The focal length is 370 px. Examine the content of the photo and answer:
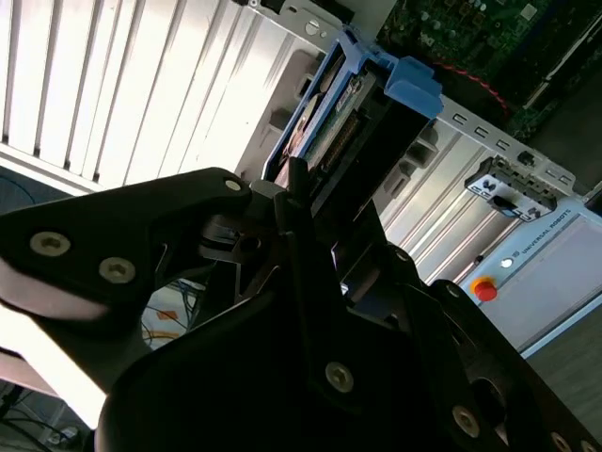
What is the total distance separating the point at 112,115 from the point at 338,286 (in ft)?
1.57

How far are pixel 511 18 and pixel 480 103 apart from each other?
165mm

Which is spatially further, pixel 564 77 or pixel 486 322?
pixel 564 77

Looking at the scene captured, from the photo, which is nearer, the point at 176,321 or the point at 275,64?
the point at 275,64

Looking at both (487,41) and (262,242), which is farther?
(487,41)

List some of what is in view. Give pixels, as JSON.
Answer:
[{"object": "shaded disk", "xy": [325, 121]}]

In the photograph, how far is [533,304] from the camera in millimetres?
591

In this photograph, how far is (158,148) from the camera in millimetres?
492

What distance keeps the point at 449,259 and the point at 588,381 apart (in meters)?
2.28

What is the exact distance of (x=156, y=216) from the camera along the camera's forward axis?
86 millimetres

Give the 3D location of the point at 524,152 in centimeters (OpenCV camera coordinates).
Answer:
(18.0, -5.8, 29.6)

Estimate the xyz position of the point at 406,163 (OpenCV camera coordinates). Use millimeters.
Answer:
(138, -78, 481)

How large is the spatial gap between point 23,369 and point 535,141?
0.51m

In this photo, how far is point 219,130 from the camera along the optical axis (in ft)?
1.56

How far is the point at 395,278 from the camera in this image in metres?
0.11

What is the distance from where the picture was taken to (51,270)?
0.209 ft

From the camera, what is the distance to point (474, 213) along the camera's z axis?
532 millimetres

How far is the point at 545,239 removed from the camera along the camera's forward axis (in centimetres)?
50.2
